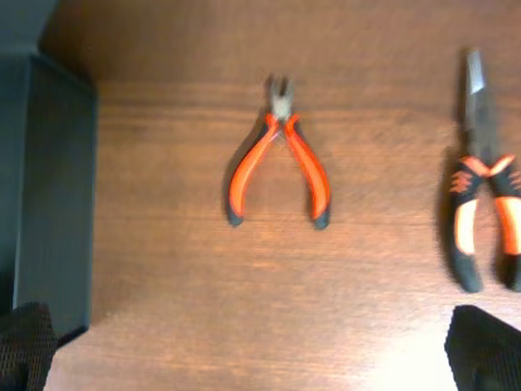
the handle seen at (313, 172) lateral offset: 4 centimetres to the right
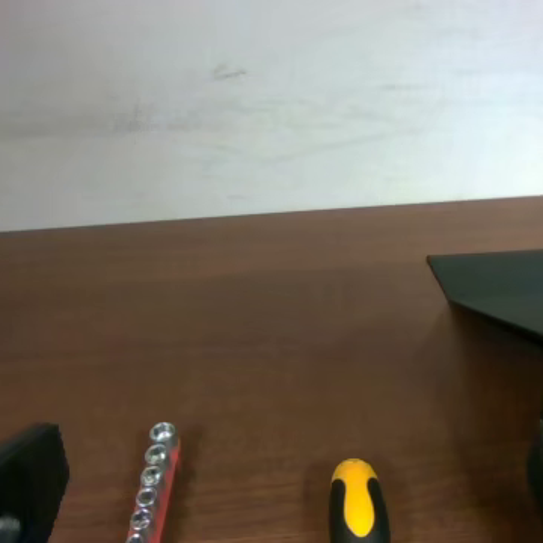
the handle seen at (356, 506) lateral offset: 3 centimetres to the right
